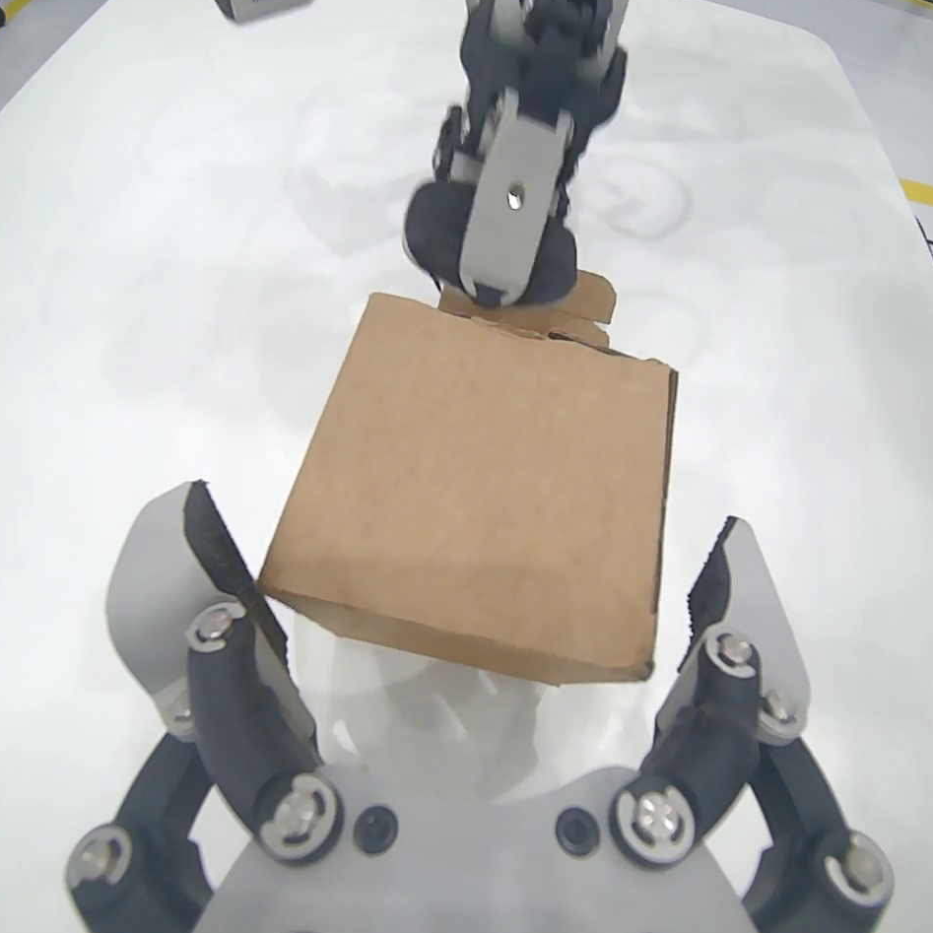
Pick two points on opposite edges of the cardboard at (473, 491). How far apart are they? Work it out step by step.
Physical size ≈ 7.9 cm
Opposite edges: (309, 451), (662, 538)
Apparent size = √((662 - 309)² + (538 - 451)²) = 364 px
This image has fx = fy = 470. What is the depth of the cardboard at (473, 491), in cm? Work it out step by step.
Distance = focal length · physical size / apparent size = 470 · 7.9 / 364 = 10.2 cm
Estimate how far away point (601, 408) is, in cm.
11.2
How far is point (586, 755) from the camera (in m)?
0.153
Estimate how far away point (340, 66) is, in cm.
28.8
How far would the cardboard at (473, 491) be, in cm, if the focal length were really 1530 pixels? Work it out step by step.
Distance = focal length · physical size / apparent size = 1530 · 7.9 / 364 = 33.2 cm
